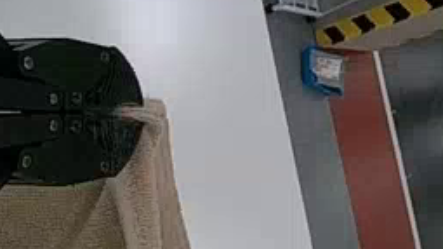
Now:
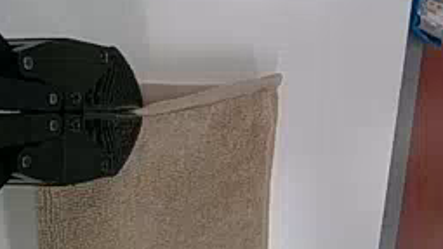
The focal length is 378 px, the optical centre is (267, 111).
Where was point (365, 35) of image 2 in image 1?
[233, 46]
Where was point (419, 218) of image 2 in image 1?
out of view
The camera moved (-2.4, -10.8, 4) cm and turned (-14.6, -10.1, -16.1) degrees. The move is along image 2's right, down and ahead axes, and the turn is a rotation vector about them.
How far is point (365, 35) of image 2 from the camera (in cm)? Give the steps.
In image 1: (233, 46)
Lens distortion: small
With the camera's turn undone = (233, 46) rotated by (14.6, 10.1, 16.1) degrees = (335, -58)
Shift in y = -58 - 35 = -93 px
Pixels from centre = -58 - 111 = -169 px
Depth = (focal length * move down - pixels from centre * move ahead) / shift = (378 * (-10.8) - (-169) * 4) / (-93) = (-4082.4 - (-676)) / (-93) = -3406.4 / (-93) = 36.6 cm
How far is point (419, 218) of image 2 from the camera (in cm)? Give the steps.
In image 1: out of view, so can't triangulate
Estimated depth ~ 240.3 cm
